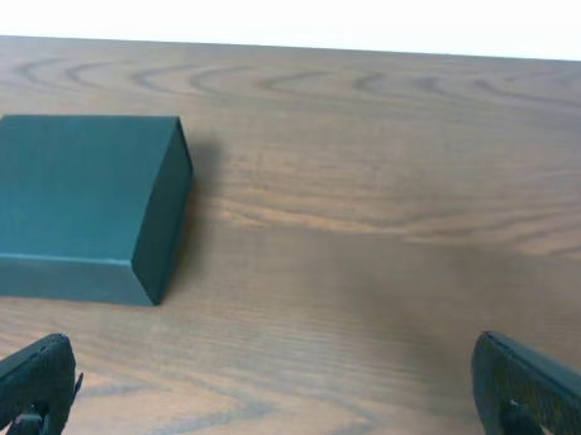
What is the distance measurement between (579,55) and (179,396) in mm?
695

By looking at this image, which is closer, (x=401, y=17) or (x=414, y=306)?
(x=414, y=306)

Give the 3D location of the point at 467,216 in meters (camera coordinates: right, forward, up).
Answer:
(0.189, 0.449, 0.001)

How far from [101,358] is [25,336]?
81 mm

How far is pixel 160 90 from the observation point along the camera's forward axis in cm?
58.4

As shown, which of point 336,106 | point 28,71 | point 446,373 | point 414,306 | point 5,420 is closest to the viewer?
point 5,420

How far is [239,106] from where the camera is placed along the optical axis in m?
0.56

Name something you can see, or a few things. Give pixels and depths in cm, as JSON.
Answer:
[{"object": "container", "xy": [56, 205], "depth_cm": 35.1}]

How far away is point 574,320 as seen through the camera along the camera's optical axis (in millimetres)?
380

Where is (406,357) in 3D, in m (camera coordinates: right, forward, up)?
(0.100, 0.361, -0.121)

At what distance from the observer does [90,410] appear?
33.3cm

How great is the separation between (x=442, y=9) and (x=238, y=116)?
1.075 ft

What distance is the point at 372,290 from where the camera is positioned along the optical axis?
39.9 cm

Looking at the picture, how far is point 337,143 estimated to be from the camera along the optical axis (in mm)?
516

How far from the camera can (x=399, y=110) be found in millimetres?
551

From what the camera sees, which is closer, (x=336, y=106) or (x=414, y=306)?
(x=414, y=306)

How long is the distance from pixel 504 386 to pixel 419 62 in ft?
2.00

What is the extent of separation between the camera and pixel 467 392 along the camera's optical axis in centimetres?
34.4
